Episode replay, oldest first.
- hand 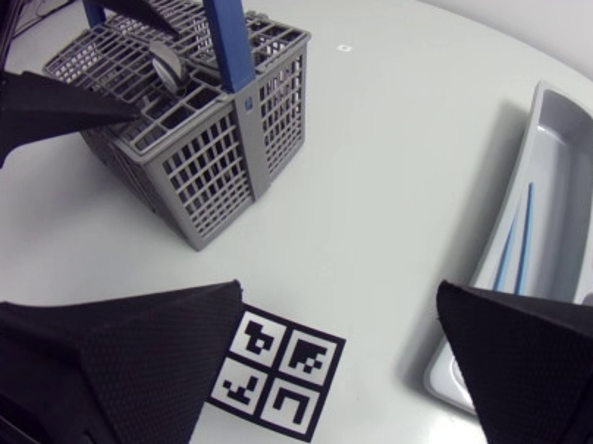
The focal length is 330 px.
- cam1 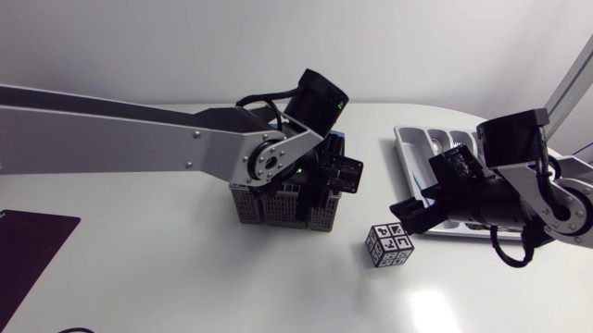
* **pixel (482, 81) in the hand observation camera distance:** 36.8 cm
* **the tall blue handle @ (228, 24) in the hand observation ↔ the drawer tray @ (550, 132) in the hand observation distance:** 38.9 cm
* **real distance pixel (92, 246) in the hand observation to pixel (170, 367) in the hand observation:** 25.6 cm
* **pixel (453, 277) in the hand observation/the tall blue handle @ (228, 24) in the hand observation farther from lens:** pixel (453, 277) in the hand observation
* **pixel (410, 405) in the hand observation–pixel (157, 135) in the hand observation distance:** 23.2 cm
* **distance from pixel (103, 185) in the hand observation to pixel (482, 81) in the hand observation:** 47.5 cm
